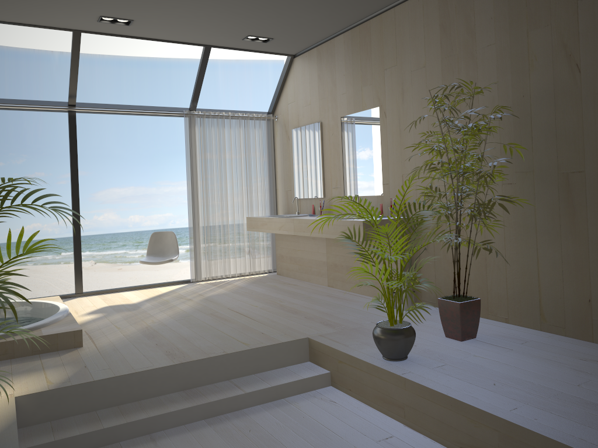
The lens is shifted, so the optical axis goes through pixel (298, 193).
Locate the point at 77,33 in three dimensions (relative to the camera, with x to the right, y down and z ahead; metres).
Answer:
(-2.21, -1.60, 5.18)

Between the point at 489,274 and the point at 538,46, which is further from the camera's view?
the point at 489,274

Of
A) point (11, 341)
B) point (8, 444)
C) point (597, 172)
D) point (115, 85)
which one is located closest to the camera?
point (8, 444)

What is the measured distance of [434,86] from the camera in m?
4.38

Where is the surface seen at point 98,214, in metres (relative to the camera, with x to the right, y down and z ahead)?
(-5.98, 0.64, 15.45)

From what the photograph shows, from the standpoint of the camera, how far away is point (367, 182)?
5.23 metres

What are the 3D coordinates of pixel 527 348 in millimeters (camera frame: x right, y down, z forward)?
(1419, 969, 3216)

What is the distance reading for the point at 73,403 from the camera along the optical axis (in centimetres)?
290

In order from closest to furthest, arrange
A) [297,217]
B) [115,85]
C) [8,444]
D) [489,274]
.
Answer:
[8,444]
[489,274]
[297,217]
[115,85]

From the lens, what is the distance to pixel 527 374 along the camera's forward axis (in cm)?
277

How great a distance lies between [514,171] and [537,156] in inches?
8.4

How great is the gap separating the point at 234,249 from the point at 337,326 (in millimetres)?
2794

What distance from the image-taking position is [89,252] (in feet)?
50.3

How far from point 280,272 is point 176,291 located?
1427 millimetres

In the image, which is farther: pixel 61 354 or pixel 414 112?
pixel 414 112

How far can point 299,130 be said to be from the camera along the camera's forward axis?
6.31 m

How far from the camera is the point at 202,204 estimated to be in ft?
20.7

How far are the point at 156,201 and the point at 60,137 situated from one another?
3.30 metres

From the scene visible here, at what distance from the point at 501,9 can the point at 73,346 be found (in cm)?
392

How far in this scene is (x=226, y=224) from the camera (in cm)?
648

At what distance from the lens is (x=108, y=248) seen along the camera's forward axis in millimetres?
15541

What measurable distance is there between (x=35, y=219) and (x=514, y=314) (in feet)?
46.4

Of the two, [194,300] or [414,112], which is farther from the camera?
[194,300]
